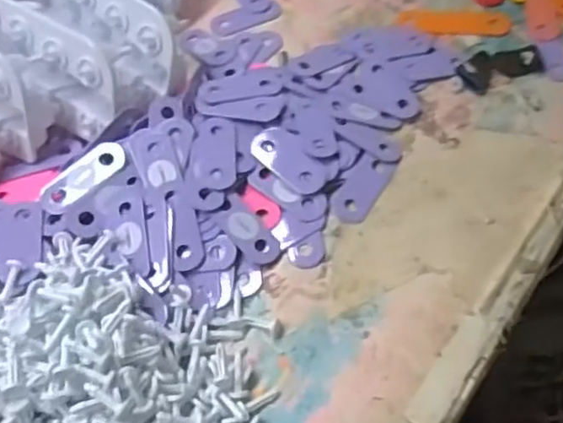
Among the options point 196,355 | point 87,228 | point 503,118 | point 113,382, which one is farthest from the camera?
point 503,118

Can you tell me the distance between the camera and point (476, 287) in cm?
36.3

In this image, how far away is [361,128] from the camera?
1.401ft

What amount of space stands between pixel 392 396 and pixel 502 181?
6.41 inches

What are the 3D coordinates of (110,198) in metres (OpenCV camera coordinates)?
(-0.104, -0.008, 0.393)

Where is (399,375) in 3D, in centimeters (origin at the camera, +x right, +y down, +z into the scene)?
(6.7, 9.2, 34.3)

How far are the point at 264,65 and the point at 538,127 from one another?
20.5 cm

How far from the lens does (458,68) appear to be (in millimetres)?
445

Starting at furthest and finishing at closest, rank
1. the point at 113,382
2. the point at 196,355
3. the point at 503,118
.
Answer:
the point at 503,118 → the point at 196,355 → the point at 113,382

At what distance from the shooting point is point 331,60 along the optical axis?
45.9cm

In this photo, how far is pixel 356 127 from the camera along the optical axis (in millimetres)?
427

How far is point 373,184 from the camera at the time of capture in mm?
408

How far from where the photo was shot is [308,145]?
1.354ft

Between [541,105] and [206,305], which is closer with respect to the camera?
[206,305]

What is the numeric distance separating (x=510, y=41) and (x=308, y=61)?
159 millimetres

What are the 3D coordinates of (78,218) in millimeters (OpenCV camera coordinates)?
(-123, 4, 390)

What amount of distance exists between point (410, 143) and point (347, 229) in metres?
0.08

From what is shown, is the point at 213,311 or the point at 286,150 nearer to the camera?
the point at 213,311

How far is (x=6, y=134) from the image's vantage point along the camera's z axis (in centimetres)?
41.3

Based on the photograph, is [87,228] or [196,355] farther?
[87,228]

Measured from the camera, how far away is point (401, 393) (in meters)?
0.34

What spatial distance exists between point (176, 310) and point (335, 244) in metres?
0.10

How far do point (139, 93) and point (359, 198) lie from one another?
0.538 ft
